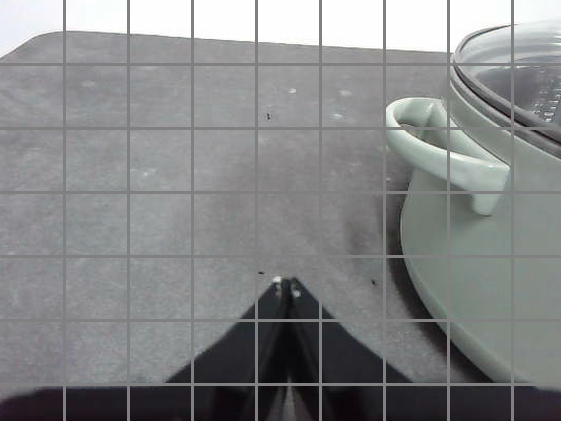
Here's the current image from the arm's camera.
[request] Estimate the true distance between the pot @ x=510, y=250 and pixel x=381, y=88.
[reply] 0.430 meters
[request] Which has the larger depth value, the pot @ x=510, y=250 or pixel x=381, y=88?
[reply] pixel x=381, y=88
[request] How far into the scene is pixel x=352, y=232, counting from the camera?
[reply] 0.346 meters
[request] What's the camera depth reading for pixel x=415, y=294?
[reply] 0.298 meters
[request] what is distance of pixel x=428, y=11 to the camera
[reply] 0.702 meters
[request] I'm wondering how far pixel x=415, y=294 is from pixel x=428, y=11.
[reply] 0.551 meters
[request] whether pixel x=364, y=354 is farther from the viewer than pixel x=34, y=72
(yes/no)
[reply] no
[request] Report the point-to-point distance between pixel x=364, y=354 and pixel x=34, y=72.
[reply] 0.601 meters
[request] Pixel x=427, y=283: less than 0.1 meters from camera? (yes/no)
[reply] no
